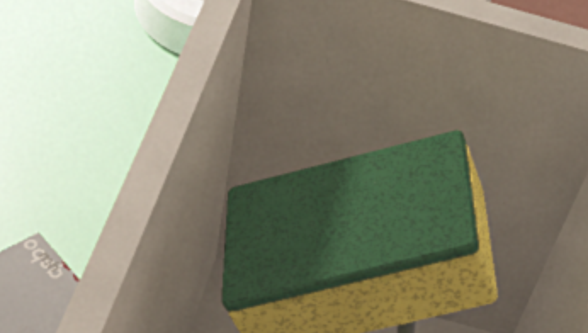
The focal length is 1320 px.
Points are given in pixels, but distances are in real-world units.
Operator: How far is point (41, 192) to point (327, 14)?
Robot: Approximately 24.4 cm.
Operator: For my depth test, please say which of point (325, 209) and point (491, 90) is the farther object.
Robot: Point (491, 90).
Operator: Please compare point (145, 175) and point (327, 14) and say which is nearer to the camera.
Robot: Point (145, 175).
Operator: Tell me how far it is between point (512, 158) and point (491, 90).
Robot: Approximately 4.4 cm.
